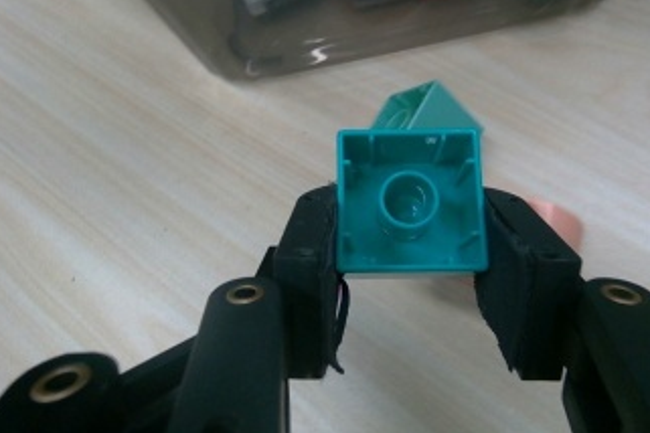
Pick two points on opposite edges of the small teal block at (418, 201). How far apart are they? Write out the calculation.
Physical span ≈ 3.0 cm
Endpoints: (339, 201), (482, 201)
Span in pixels = 482 - 339 = 143 px
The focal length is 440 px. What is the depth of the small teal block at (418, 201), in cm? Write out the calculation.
Distance from the camera = focal length × physical span / span in pixels = 440 × 3.0 / 143 = 9.2 cm
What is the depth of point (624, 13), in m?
0.199
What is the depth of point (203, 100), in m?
0.207
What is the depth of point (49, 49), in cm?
23.2
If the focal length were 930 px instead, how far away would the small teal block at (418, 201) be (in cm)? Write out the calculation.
Distance from the camera = focal length × physical span / span in pixels = 930 × 3.0 / 143 = 19.5 cm
